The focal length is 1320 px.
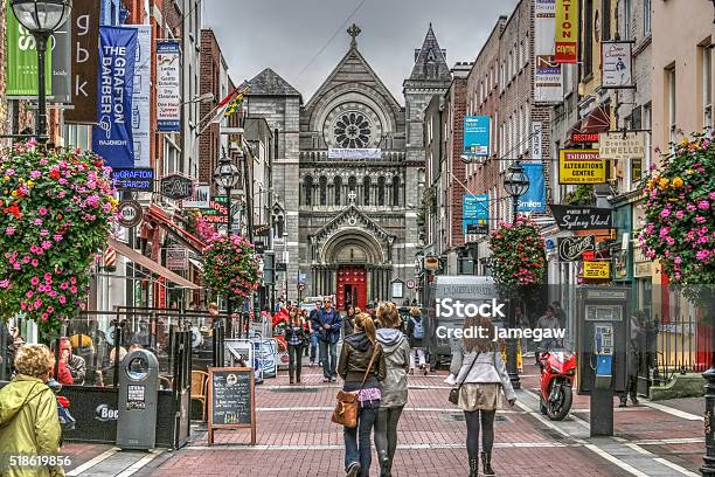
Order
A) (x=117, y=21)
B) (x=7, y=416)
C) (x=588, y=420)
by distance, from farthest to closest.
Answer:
(x=117, y=21)
(x=588, y=420)
(x=7, y=416)

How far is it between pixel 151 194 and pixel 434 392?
11.7 m

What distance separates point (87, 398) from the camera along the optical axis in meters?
16.7

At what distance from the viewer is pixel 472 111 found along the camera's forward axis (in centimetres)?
6706

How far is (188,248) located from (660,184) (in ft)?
86.0

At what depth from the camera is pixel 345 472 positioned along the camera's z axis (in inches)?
555

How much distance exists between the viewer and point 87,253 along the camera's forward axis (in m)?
14.9

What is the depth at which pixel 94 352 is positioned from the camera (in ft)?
55.9

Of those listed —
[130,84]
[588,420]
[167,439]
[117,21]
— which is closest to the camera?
[167,439]

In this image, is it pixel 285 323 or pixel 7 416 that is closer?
pixel 7 416

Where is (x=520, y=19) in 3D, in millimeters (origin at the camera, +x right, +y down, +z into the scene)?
(6054, -8137, 49000)

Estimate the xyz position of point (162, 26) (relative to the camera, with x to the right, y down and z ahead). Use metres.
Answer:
(-5.91, -6.44, 40.09)

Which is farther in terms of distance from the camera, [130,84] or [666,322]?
[130,84]

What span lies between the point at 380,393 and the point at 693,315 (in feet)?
22.6

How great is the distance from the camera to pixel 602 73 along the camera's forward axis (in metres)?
31.7

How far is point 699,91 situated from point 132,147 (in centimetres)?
1116

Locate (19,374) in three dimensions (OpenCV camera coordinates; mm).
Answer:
(-2241, 902, 8742)

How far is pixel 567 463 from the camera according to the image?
14891mm

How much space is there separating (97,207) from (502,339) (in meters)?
5.57

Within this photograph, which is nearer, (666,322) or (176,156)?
(666,322)

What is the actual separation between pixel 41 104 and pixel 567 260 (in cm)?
2383

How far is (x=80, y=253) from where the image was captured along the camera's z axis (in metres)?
14.8

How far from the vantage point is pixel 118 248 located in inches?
959
